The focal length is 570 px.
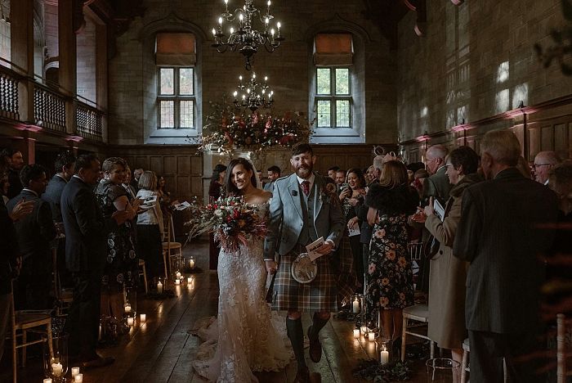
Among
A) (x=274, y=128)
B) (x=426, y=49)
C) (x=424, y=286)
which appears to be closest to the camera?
(x=424, y=286)

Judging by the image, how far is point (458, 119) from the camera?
32.2 ft

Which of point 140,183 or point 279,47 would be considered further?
point 279,47

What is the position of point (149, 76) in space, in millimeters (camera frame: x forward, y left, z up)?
(14898, 3560, 3004)

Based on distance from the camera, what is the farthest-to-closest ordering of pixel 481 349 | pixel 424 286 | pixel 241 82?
pixel 241 82 > pixel 424 286 > pixel 481 349

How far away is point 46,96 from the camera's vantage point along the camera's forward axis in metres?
10.4

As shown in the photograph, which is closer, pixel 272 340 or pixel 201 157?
pixel 272 340

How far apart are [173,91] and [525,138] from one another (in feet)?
33.3

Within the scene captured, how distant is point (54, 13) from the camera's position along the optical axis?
15.2m

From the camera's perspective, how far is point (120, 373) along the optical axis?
14.0 ft

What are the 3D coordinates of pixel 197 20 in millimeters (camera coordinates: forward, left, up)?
(14570, 2269, 4359)

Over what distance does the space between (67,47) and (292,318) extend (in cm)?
985

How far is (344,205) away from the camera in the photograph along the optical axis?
635cm

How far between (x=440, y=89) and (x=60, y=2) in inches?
311

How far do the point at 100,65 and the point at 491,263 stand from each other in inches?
525

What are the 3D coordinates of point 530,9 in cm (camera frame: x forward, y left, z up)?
(723, -311, 231)

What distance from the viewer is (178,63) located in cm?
1503

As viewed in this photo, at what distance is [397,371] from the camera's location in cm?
410

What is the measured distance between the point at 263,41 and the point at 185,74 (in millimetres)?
7064

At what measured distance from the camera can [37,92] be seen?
32.9 ft

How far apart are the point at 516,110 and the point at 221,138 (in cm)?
429

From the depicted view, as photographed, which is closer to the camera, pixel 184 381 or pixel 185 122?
pixel 184 381

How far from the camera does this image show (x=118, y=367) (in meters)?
4.42
